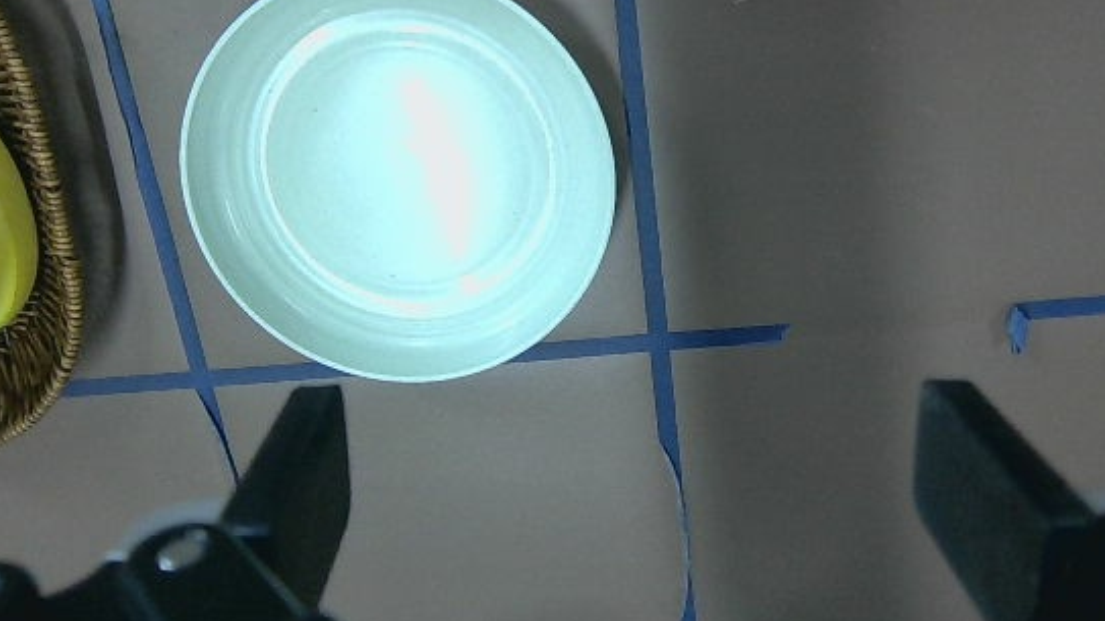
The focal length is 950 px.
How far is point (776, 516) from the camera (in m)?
0.496
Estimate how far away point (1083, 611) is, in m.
0.084
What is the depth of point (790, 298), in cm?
45.7
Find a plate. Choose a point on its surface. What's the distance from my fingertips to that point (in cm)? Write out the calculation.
Where the fingertips would meet: pixel (629, 405), depth ~ 15.9 cm
Plate: pixel (397, 151), depth ~ 44.0 cm
Forward = object depth - fingertip depth = 44.0 - 15.9 = 28.1 cm
Right of the fingertips ~ -8.7 cm
Down from the fingertips ~ -4.9 cm
Total distance = sqrt(forward**2 + right**2 + down**2) = sqrt(28.1**2 + (-8.7)**2 + (-4.9)**2) = 29.8 cm
